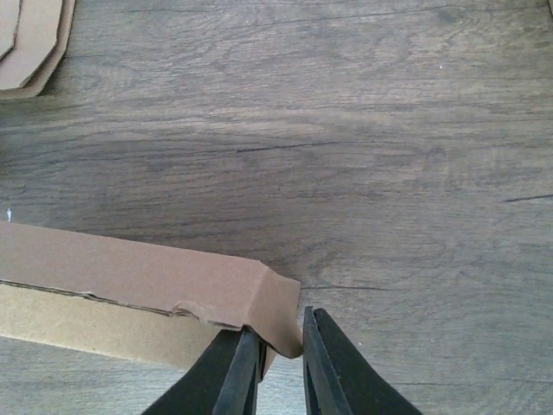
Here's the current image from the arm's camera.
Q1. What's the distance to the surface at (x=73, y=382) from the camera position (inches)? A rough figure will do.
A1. 9

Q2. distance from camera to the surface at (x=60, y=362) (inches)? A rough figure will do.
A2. 9

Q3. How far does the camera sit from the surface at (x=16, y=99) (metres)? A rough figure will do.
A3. 0.29

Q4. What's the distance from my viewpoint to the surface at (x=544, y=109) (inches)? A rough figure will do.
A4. 9

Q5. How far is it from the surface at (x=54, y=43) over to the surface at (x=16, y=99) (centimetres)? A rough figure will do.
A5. 6

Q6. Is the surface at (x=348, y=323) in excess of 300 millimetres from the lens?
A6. no

